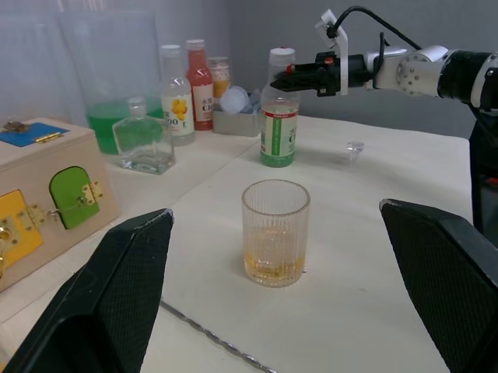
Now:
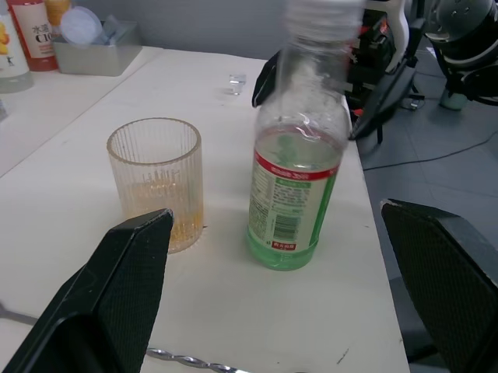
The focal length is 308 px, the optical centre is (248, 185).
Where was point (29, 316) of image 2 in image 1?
[171, 307]
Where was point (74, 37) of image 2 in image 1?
[228, 108]
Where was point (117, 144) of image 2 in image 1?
[248, 196]
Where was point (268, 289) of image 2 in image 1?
[350, 338]
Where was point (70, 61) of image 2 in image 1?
[221, 124]
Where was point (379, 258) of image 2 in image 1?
hidden
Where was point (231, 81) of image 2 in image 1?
[348, 148]
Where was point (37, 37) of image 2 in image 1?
[203, 107]
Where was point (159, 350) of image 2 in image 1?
[252, 359]
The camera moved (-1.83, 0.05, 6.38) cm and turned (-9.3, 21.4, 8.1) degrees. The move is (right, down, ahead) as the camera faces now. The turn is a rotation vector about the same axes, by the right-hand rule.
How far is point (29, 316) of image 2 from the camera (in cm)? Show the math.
Same point in image 1: (171, 307)
Lens distortion: small
Without the rotation = (171, 307) rotated by (9.3, -21.4, -8.1) degrees = (57, 286)
Parallax in y = 286 − 316 = -30 px
Pixels from centre = 286 − 185 = 101 px
Depth = (focal length × move down − pixels from centre × move ahead) ÷ parallax = (308 × 0.05 − 101 × 6.38) ÷ (-30) = (15.4 − 644.38) ÷ (-30) = -628.98 ÷ (-30) = 21.0 cm
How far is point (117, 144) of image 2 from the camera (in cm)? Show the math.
Same point in image 1: (248, 196)
Lens distortion: small
Without the rotation = (248, 196) rotated by (9.3, -21.4, -8.1) degrees = (125, 153)
Parallax in y = 153 − 144 = 9 px, too small to triangulate
Estimated depth ≈ 22.8 cm
